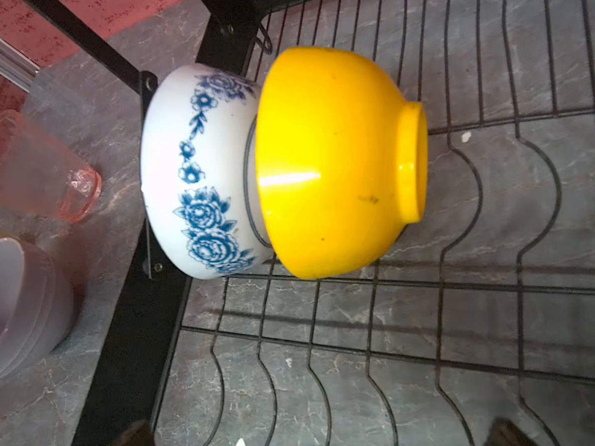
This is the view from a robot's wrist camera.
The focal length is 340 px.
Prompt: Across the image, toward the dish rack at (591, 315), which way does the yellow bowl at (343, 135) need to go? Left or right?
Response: right

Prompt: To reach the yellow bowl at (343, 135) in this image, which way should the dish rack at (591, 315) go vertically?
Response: up

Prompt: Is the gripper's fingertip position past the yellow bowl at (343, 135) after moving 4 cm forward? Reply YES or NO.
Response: NO

